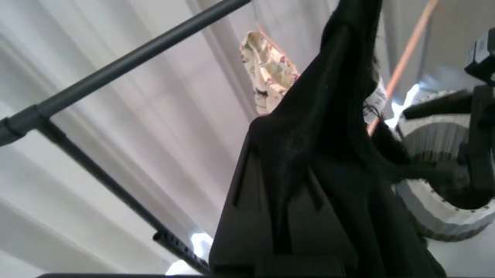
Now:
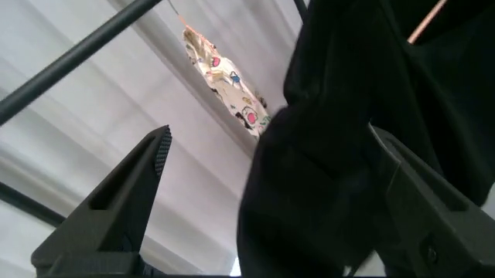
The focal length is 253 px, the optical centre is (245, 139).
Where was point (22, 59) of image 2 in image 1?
[88, 12]
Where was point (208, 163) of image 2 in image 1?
[230, 142]
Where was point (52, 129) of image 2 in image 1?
hidden
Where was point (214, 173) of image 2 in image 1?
[233, 153]
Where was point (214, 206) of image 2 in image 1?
[225, 182]
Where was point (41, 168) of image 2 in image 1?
[83, 116]
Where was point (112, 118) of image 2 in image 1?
[155, 84]
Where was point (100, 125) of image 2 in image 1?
[143, 88]
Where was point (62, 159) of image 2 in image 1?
[103, 112]
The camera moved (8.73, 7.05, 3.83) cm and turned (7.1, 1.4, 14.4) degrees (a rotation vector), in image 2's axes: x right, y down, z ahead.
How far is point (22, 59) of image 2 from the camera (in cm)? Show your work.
In image 1: (88, 12)
Lens distortion: small
Corrected for the turn = (88, 12) rotated by (-7.1, -1.4, -14.4) degrees = (64, 89)
Shift in x = 64 − 22 = 42 px
Pixels from centre = 64 − 245 = -181 px
Depth = (focal length × move right − pixels from centre × move ahead) ÷ shift = (253 × 8.73 − (-181) × 3.83) ÷ 42 = (2208.69 − (-693.23)) ÷ 42 = 2901.92 ÷ 42 = 69.1 cm
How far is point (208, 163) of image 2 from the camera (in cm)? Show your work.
In image 1: (230, 142)
Lens distortion: small
Corrected for the turn = (230, 142) rotated by (-7.1, -1.4, -14.4) degrees = (229, 178)
Shift in x = 229 − 208 = 21 px
Pixels from centre = 229 − 245 = -16 px
Depth = (focal length × move right − pixels from centre × move ahead) ÷ shift = (253 × 8.73 − (-16) × 3.83) ÷ 21 = (2208.69 − (-61.28)) ÷ 21 = 2269.97 ÷ 21 = 108.1 cm
